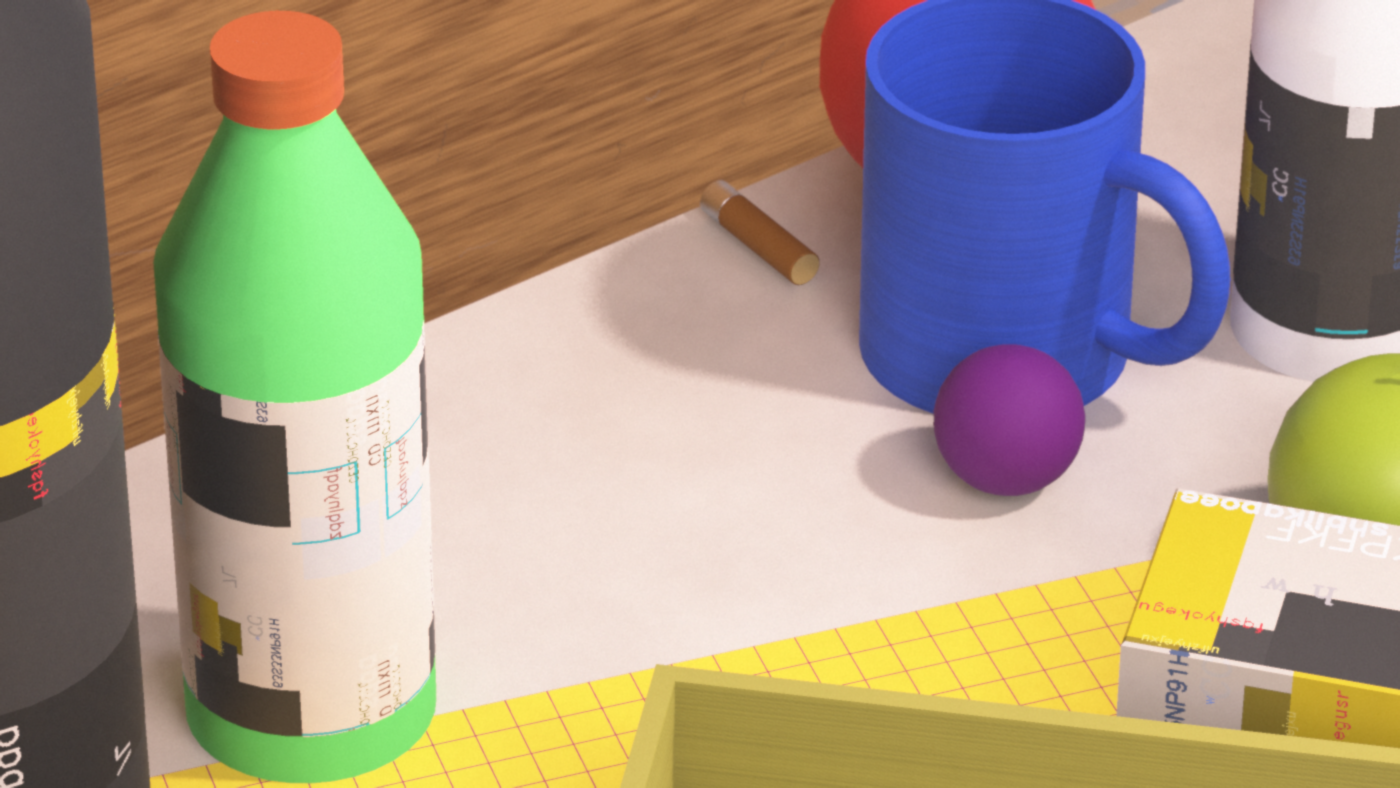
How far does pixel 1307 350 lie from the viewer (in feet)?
4.65

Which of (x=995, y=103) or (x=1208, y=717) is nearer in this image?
(x=1208, y=717)

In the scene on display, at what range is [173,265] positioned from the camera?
1216 mm

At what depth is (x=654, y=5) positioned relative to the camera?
1785 mm

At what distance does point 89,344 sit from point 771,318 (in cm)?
32.8

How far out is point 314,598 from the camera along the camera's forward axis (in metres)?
1.25

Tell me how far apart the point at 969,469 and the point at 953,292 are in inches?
2.00

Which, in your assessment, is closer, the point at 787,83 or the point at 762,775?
the point at 762,775

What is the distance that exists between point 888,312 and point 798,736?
21.4cm

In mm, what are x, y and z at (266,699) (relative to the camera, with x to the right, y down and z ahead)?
(-105, 74, 1270)

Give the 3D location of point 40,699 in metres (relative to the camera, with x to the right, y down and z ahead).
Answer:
(-0.150, 0.069, 1.191)

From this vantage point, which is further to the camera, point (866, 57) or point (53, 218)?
point (866, 57)

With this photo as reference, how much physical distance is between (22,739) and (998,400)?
29.2 cm

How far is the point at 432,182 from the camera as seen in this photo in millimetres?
1760

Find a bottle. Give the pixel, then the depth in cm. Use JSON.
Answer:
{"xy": [296, 426], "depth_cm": 122.0}

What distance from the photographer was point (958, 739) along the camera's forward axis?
3.965 feet

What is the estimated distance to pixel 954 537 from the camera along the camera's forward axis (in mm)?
1365

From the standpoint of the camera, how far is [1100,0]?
9.192 ft

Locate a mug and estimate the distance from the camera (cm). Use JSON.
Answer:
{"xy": [1016, 201], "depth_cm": 136.3}
